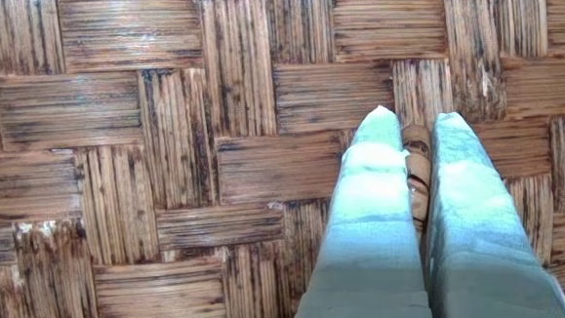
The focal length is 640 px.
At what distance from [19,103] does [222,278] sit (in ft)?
0.178

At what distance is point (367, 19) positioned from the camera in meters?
0.142

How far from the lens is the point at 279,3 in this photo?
5.45 inches

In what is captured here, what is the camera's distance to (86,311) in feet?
0.450

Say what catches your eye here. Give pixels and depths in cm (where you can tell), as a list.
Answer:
- small loop knob (417, 154)
- lid (123, 93): 13.4 cm

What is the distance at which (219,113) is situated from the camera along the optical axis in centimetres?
13.8

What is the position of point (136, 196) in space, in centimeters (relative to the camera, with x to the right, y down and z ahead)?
(-3.0, 0.8, 13.6)

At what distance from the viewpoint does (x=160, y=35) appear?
0.135 metres

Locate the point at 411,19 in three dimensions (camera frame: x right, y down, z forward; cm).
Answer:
(3.0, -3.3, 14.5)

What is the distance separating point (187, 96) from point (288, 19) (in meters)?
0.027

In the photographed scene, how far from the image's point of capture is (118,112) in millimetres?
134

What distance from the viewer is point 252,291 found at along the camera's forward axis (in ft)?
0.465

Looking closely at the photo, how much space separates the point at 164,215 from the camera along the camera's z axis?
0.137m

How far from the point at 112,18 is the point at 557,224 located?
11.9 centimetres

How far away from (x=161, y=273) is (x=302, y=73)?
0.173ft
